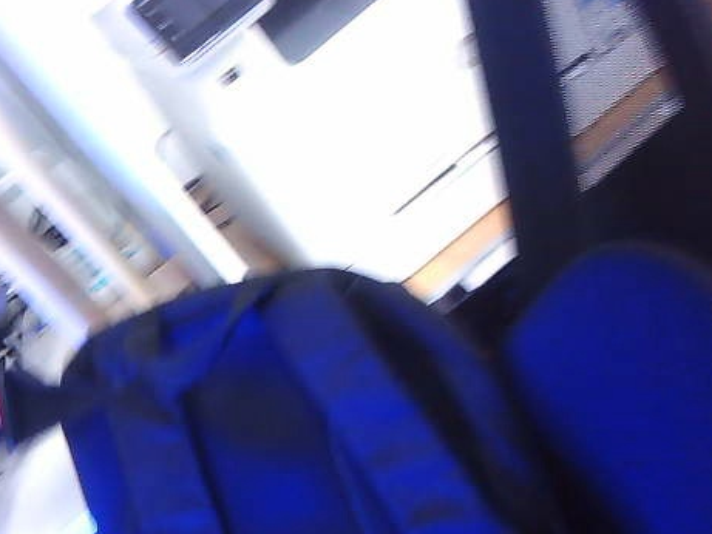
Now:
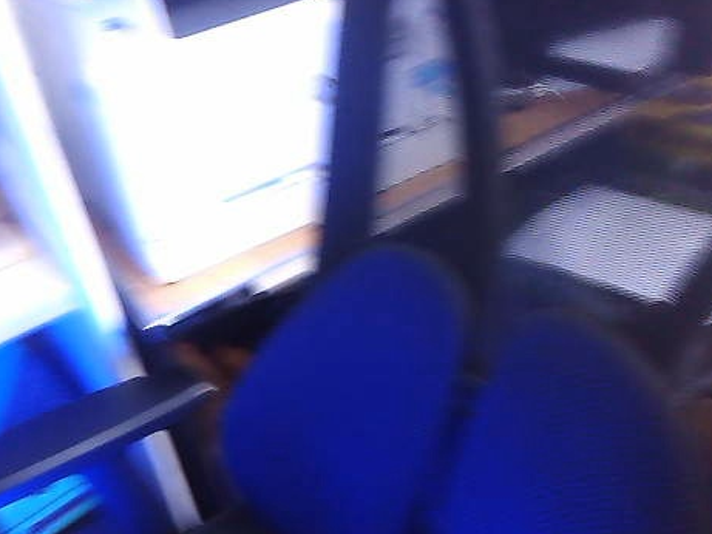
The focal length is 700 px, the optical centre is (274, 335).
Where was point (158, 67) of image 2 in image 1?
[286, 102]
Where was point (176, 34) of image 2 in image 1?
[295, 59]
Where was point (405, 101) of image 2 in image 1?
[580, 24]
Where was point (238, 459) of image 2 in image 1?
hidden
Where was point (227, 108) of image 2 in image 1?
[372, 115]
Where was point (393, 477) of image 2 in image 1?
[692, 518]
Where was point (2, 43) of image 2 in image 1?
[129, 141]
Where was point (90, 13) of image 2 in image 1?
[202, 76]
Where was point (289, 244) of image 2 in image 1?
[481, 234]
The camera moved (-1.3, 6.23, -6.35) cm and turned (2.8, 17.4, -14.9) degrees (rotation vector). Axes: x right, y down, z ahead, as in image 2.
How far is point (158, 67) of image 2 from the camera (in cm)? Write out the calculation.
Same point in image 1: (286, 102)
Lens distortion: small
With the camera's turn undone = (286, 102) rotated by (-2.8, -17.4, 14.9) degrees = (129, 116)
Disparity in y = 116 - 67 = 49 px
Pixels from centre = 116 - 335 = -219 px
Depth = (focal length × move down - pixels from centre × move ahead) / disparity = (700 × 6.23 - (-219) × (-6.35)) / 49 = (4361 - 1390.65) / 49 = 2970.35 / 49 = 60.6 cm
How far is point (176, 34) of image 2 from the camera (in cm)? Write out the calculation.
Same point in image 1: (295, 59)
Lens distortion: small
With the camera's turn undone = (295, 59) rotated by (-2.8, -17.4, 14.9) degrees = (149, 79)
Disparity in y = 79 - 34 = 45 px
Pixels from centre = 79 - 335 = -256 px
Depth = (focal length × move down - pixels from centre × move ahead) / disparity = (700 × 6.23 - (-256) × (-6.35)) / 45 = (4361 - 1625.6) / 45 = 2735.4 / 45 = 60.8 cm
